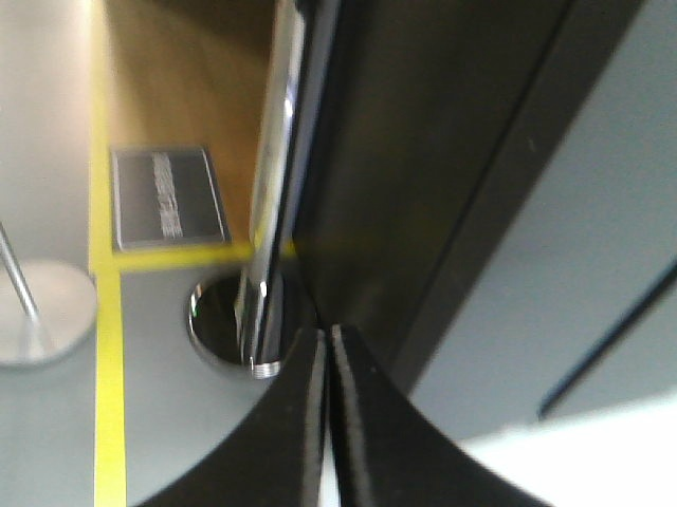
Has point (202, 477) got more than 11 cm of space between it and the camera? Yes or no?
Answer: no
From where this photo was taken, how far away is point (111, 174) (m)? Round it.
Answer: Its depth is about 1.55 m.
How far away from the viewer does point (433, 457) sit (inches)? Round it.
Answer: The depth is 3 in.
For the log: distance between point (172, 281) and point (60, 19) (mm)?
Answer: 1452 mm or so.
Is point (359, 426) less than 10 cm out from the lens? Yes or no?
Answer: yes
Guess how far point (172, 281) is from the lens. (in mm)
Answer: Point (172, 281) sits about 1320 mm away.
